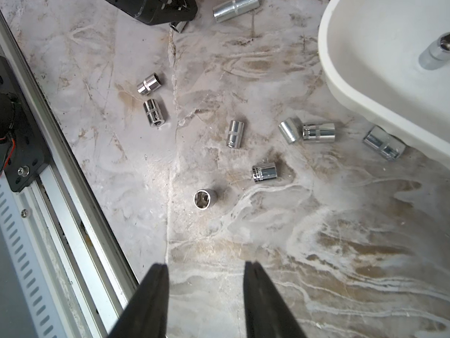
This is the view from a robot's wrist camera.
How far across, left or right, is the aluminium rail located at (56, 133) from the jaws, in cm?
20.4cm to the left

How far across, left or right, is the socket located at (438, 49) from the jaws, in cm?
16.6cm to the right

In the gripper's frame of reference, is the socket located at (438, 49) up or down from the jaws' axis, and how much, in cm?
5.7cm up

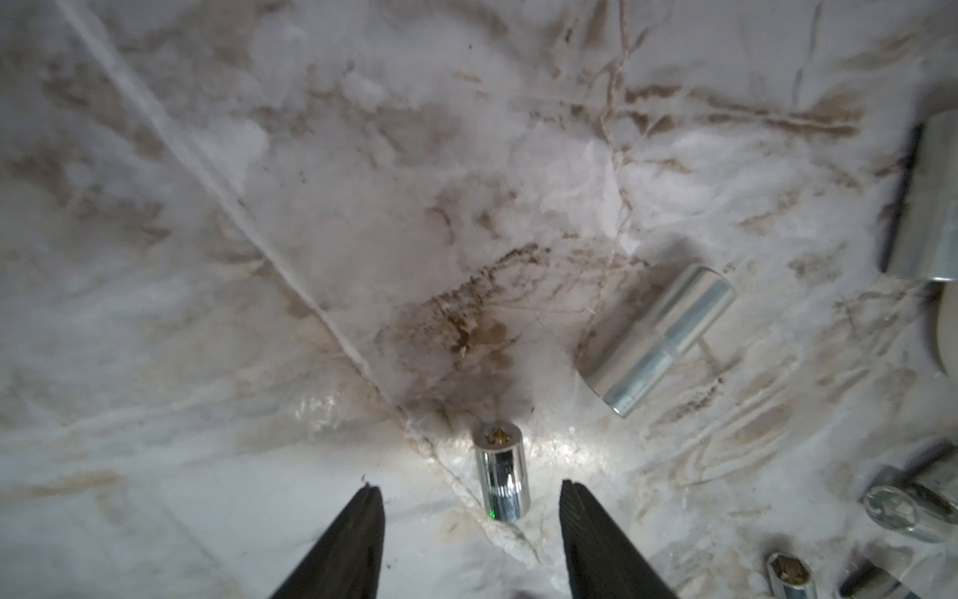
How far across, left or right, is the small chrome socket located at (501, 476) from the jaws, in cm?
0.8cm to the right

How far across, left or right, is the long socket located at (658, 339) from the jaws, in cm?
5.5cm to the right

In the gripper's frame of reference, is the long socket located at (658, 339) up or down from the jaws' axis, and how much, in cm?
3.6cm up

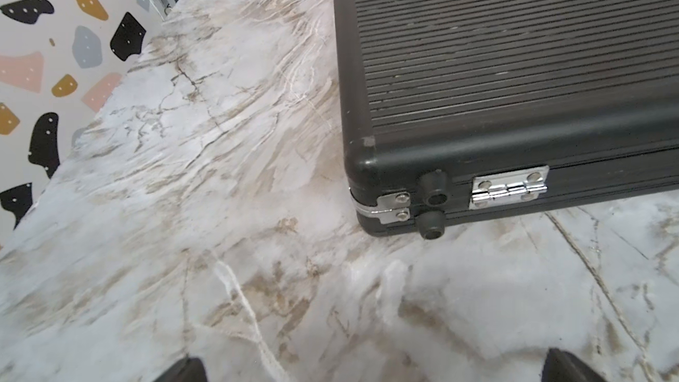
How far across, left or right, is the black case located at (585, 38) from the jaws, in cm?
9.9cm to the right

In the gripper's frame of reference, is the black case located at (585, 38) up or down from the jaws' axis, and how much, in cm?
6.6cm up

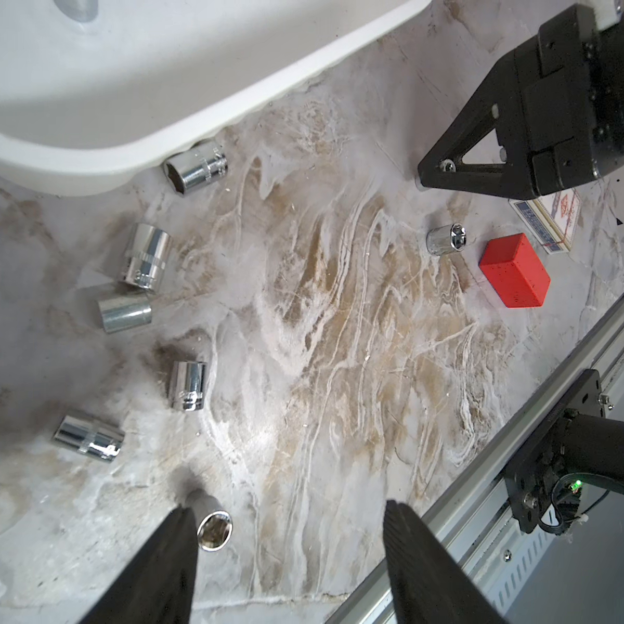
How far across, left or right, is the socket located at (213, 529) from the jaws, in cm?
3.4cm to the left

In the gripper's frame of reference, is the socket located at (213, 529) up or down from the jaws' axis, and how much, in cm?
5.6cm down

